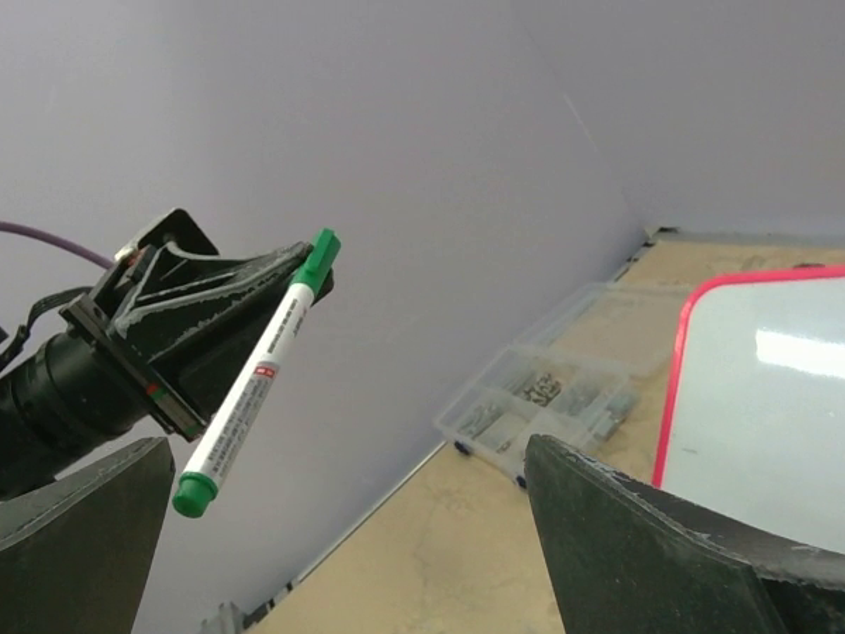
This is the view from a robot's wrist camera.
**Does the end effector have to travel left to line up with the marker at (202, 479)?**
Yep

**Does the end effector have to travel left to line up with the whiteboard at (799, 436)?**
Nope

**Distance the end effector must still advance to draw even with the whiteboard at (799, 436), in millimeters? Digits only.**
84

